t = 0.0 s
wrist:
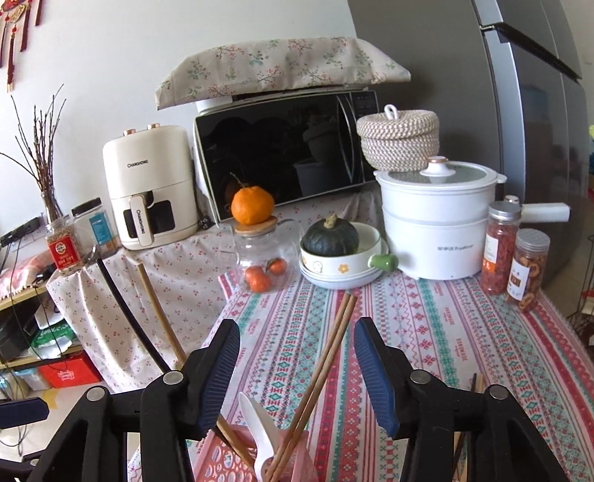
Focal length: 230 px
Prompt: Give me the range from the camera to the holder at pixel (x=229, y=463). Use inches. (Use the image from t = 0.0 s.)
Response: 6.9 inches

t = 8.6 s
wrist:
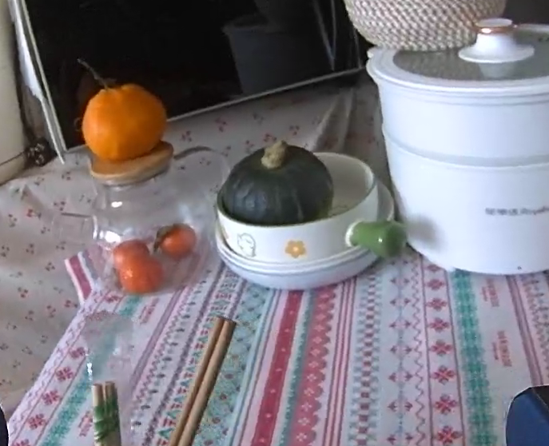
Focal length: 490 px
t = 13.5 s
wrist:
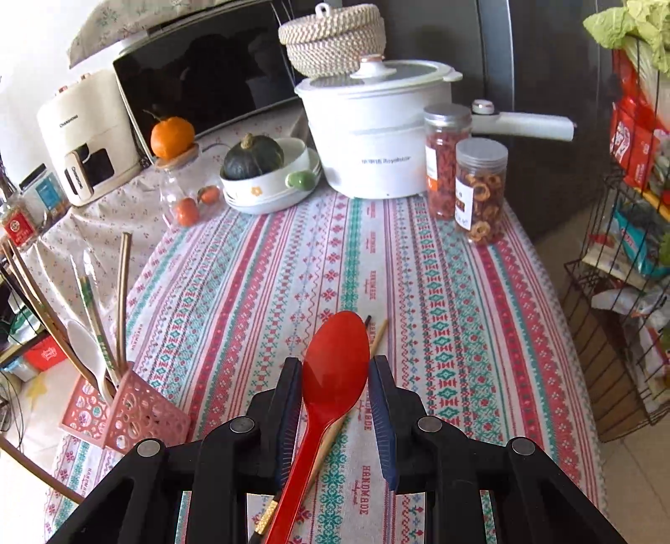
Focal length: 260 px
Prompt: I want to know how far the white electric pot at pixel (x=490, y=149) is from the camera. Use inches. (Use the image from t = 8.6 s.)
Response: 17.2 inches

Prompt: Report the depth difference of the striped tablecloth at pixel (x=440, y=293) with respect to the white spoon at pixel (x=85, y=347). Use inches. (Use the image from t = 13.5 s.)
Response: 5.0 inches

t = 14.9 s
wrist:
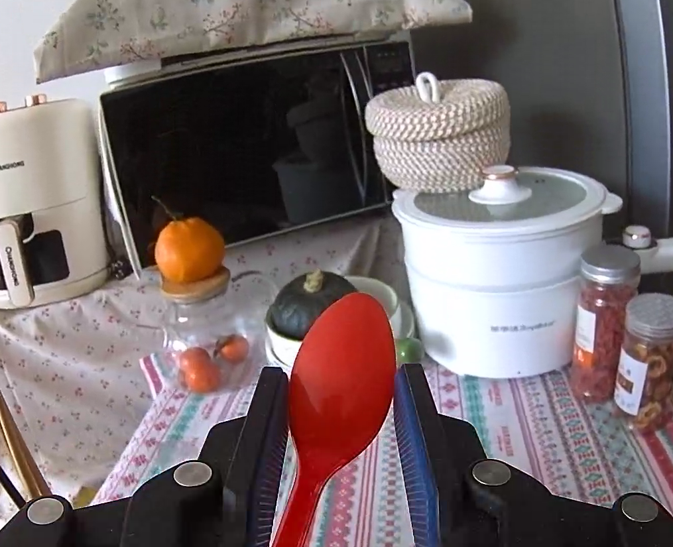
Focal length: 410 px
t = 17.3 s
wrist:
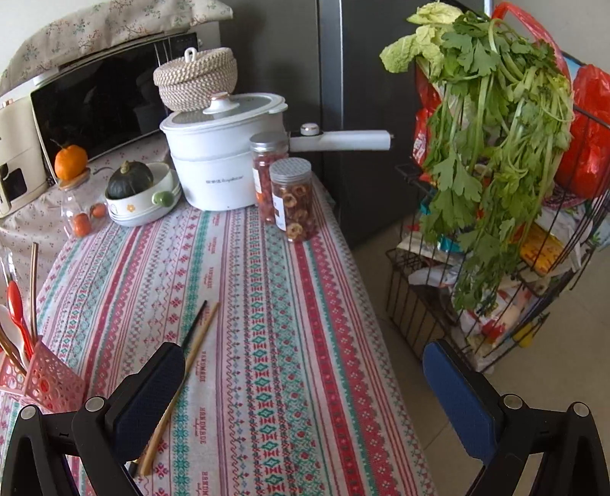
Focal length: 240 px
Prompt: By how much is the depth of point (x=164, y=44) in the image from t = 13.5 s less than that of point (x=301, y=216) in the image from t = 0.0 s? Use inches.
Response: 12.3 inches

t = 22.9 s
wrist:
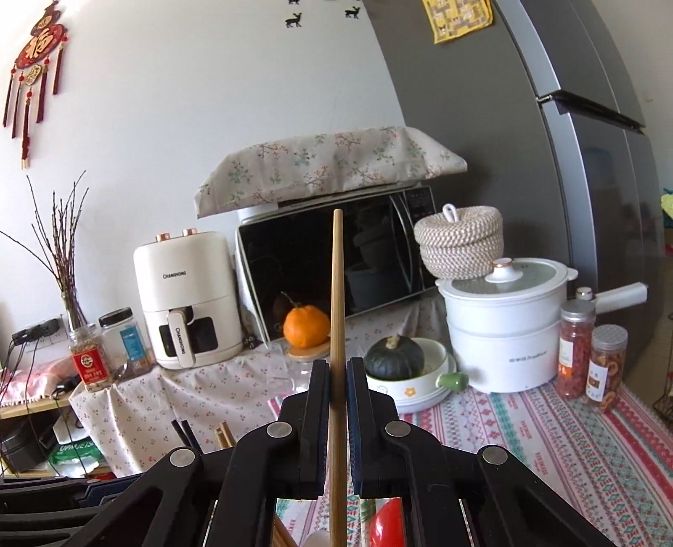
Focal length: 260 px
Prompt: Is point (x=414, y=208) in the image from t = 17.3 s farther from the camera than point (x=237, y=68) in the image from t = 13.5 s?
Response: yes

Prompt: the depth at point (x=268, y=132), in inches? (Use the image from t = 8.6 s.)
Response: 30.1 inches

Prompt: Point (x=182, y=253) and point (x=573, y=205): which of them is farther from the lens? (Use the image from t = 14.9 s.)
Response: point (x=182, y=253)

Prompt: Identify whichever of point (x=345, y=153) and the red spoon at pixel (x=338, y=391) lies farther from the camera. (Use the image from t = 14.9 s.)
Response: point (x=345, y=153)

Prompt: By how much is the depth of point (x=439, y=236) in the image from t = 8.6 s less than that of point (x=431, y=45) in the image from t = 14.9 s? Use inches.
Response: 11.8 inches

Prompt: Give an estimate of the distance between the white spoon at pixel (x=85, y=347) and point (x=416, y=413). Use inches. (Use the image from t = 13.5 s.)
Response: 10.3 inches

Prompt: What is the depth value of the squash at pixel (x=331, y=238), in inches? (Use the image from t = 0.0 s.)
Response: 18.9 inches

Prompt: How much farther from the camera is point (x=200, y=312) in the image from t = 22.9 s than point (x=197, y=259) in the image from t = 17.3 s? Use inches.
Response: 7.9 inches

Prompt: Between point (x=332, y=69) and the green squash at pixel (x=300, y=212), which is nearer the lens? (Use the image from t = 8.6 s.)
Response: the green squash at pixel (x=300, y=212)

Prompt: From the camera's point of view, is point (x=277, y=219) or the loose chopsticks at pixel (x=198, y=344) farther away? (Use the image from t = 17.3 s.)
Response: point (x=277, y=219)

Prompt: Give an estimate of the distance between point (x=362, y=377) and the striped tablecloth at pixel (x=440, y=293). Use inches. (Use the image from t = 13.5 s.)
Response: 8.9 inches

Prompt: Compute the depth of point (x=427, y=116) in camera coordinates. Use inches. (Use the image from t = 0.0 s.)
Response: 16.5 inches

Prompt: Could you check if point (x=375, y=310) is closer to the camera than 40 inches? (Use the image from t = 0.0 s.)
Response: yes

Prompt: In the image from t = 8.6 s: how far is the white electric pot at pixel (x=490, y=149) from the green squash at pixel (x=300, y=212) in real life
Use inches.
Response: 6.9 inches

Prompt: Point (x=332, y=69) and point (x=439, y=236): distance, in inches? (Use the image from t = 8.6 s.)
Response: 12.3 inches

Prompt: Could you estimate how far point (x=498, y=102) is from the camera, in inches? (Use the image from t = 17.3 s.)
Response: 5.5 inches

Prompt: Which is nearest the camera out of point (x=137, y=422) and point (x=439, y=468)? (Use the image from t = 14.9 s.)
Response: point (x=439, y=468)

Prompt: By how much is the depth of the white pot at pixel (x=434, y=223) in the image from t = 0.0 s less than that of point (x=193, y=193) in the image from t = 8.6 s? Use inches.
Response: 8.0 inches

